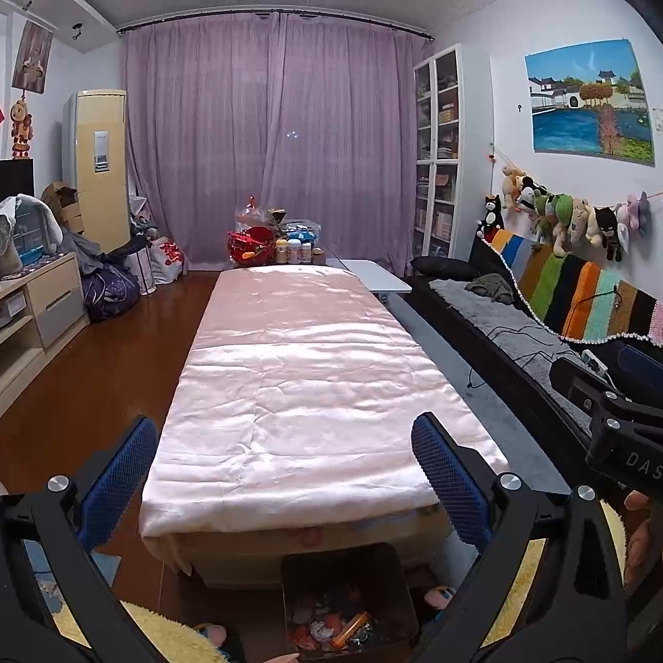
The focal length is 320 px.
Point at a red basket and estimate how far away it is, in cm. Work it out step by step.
Pixel: (238, 245)
Endpoints: (227, 248), (274, 244)
Apparent span = √((274 - 227)² + (248 - 244)²) = 47 px
Actual span ≈ 20.5 cm
Distance from the camera = focal length × actual span / apparent span = 320 × 20.5 / 47 = 139.6 cm
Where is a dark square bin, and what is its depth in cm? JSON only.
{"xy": [372, 569], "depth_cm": 37.9}
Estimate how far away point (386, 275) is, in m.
1.69
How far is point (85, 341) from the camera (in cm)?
153.6
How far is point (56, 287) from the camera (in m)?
1.36
